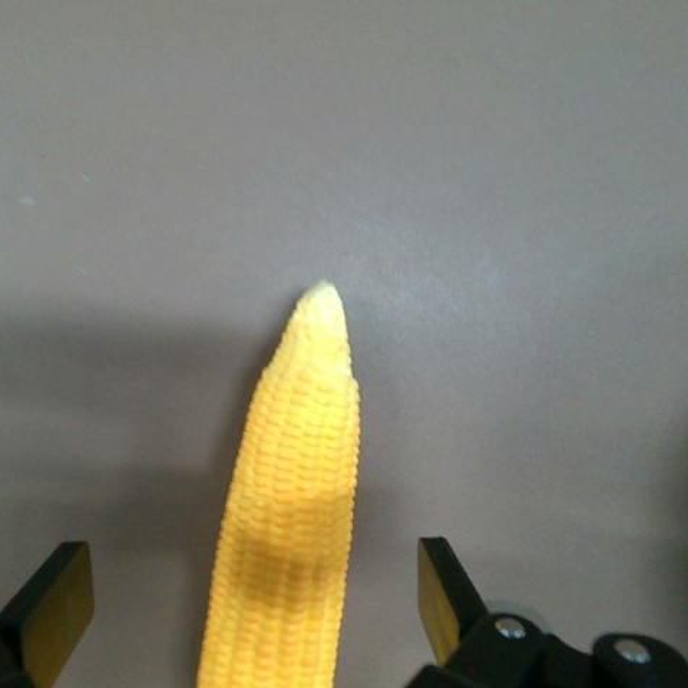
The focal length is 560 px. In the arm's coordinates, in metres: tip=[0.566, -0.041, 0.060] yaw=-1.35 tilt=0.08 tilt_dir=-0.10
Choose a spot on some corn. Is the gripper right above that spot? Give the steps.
Corn: pixel (294, 472)
Where the gripper would land: (257, 533)
Gap right in the image ≈ 0.012 m
Gap up in the image ≈ 0.019 m
Image right, in the arm's axes = (cos(yaw), sin(yaw)) = (cos(-1.35), sin(-1.35)) = (0.219, -0.976)
Image up, in the arm's axes = (-sin(yaw), cos(yaw)) = (0.976, 0.219)
Move = gap right × image right + gap up × image up = 0.012 × (0.219, -0.976) + 0.019 × (0.976, 0.219) = (0.021, -0.008) m
Goal = tip + move = (0.566, -0.041) + (0.021, -0.008) = (0.587, -0.049) m
Distance to move = √(0.021² + (-0.008)²) = 0.022 m
Lined up (within 0.02 m)? 0.022 ≥ 0.02, so no
